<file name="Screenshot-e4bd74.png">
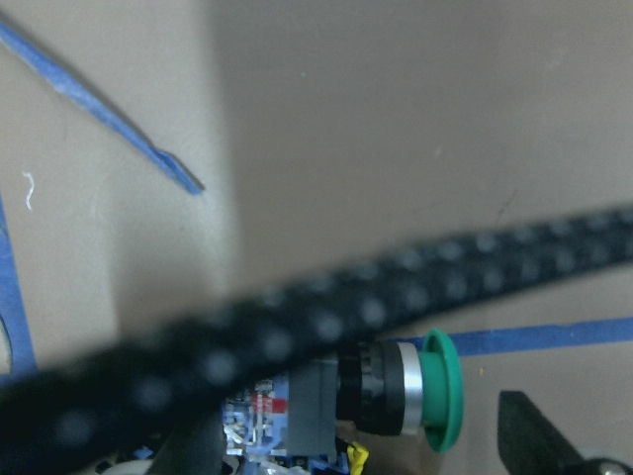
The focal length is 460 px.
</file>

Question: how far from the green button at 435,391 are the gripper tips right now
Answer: approximately 33 mm

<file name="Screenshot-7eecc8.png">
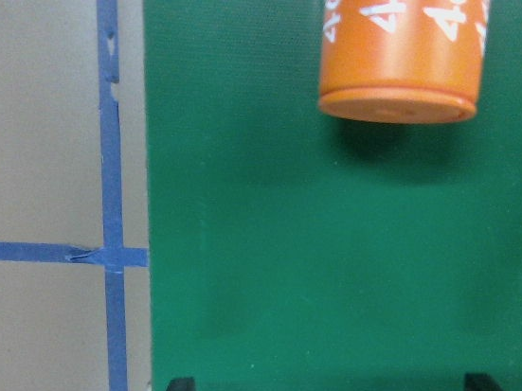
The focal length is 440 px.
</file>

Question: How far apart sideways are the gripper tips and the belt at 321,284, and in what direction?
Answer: 2 mm left

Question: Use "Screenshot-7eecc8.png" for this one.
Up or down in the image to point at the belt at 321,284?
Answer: up

